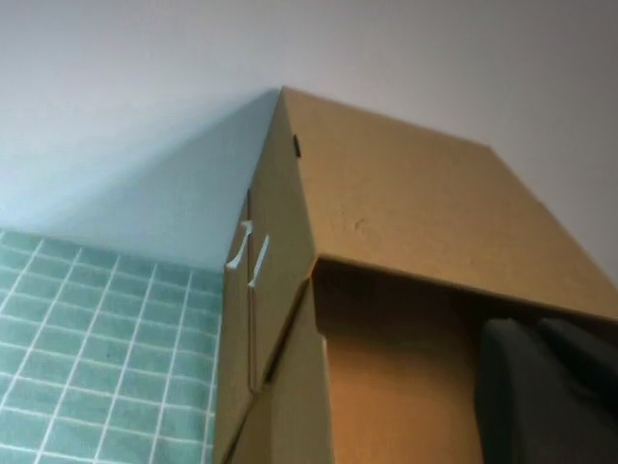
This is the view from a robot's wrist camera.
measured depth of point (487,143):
70.4 centimeters.
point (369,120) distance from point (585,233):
36.2 centimeters.
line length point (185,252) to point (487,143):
40.6 centimeters.
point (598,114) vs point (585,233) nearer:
Point (598,114).
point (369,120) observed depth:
64.1 centimeters.
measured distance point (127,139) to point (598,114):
54.5 centimeters.
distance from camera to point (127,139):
67.8 centimeters.
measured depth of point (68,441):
54.2 centimeters.
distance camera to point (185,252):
78.0 centimeters.
